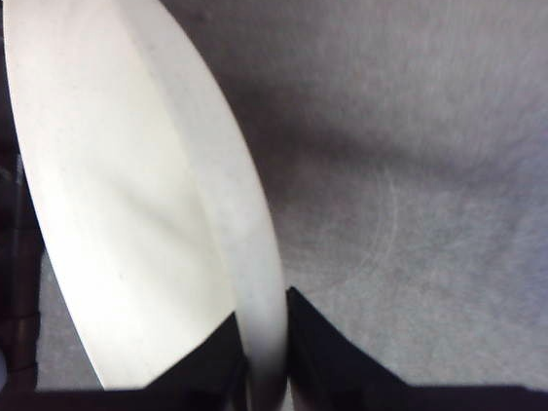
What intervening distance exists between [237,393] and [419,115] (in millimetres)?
177

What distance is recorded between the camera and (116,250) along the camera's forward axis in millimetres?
215

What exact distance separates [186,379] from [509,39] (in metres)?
0.206

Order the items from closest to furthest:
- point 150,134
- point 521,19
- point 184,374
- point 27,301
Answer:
point 184,374 → point 150,134 → point 521,19 → point 27,301

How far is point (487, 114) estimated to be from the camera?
8.28 inches

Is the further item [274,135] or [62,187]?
[274,135]

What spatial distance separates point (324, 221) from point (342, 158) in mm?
37

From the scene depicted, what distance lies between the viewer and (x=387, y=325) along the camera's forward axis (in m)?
0.242

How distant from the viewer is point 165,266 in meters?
0.188

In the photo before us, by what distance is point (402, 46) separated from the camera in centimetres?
22.3

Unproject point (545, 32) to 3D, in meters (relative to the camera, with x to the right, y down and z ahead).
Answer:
(0.121, -0.077, 0.198)

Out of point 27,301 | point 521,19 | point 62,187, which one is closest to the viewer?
point 521,19

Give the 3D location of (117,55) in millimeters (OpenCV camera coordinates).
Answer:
(-51, -49, 147)

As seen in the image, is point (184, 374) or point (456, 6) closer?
point (184, 374)

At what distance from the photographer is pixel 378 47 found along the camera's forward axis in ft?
0.748

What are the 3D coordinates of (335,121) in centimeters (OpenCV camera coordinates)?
(3.4, -4.6, 24.3)

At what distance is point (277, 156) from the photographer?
10.28 inches

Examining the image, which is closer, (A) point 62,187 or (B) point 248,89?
(A) point 62,187

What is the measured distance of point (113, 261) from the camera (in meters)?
0.218

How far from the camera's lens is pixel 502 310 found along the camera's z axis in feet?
0.715

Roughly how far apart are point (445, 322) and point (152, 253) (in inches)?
6.01

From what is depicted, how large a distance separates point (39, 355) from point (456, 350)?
34.4 cm

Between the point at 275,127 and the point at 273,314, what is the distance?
18.0 cm
